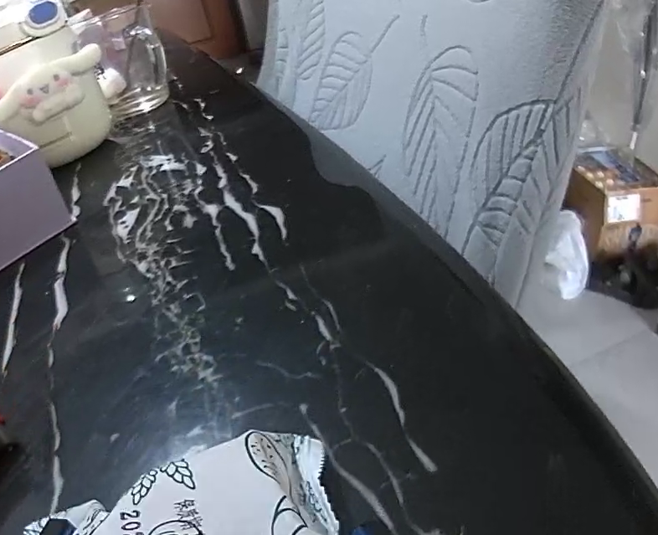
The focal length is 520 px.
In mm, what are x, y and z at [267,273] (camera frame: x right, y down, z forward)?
(-28, 3, 232)

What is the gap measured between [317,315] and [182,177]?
17.4cm

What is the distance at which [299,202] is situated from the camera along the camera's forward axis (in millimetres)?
282

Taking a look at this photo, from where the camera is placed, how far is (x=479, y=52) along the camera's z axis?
324 mm

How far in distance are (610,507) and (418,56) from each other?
34.7 centimetres

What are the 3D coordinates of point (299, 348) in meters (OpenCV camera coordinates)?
(-0.011, 0.030, 0.192)

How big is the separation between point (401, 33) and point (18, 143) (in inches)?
12.08

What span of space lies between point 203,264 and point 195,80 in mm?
373

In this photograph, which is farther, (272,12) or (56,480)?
(272,12)

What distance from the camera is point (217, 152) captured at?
355mm

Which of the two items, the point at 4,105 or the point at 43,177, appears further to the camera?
the point at 4,105

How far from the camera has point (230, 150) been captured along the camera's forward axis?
35.7cm

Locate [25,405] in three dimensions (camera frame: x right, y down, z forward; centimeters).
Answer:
(-12.4, 5.3, 18.0)

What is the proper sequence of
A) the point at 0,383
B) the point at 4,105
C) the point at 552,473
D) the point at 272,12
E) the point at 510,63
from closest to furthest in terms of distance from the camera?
1. the point at 552,473
2. the point at 0,383
3. the point at 510,63
4. the point at 4,105
5. the point at 272,12

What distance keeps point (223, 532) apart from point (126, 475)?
0.288 feet

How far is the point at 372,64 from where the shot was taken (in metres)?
0.438

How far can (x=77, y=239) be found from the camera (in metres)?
0.285

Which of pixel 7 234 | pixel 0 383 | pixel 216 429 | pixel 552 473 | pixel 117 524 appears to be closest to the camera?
pixel 117 524

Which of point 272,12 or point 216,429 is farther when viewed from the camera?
point 272,12

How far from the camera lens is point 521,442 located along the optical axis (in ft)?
0.496

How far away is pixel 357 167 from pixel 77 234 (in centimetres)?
17.6

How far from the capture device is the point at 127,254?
261mm

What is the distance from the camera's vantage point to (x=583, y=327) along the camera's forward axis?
1.215m
